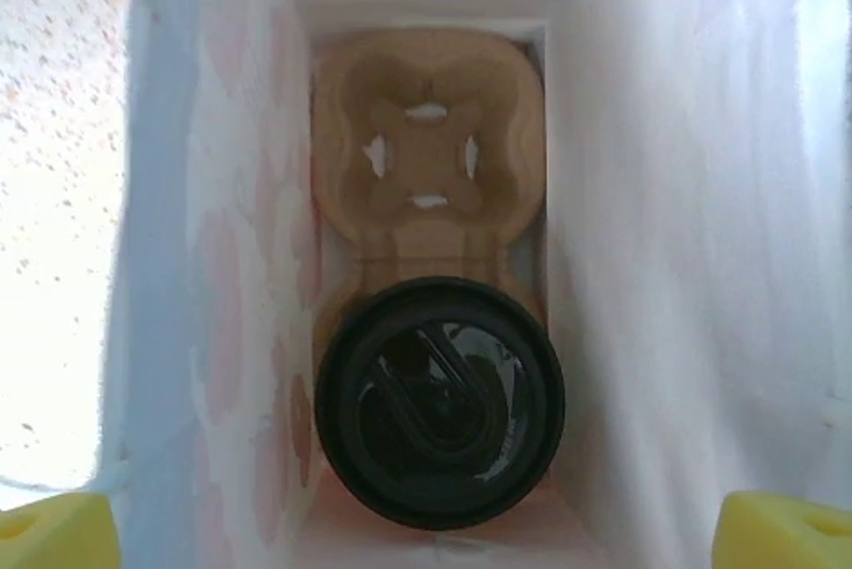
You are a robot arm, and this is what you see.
(1) Compared with the takeout coffee, does the brown cardboard carrier have more room between it and the photo's top edge?
Solution: no
(2) With focus locked on the takeout coffee, does the brown cardboard carrier sit behind the focus or in front of the focus?
Solution: behind the focus
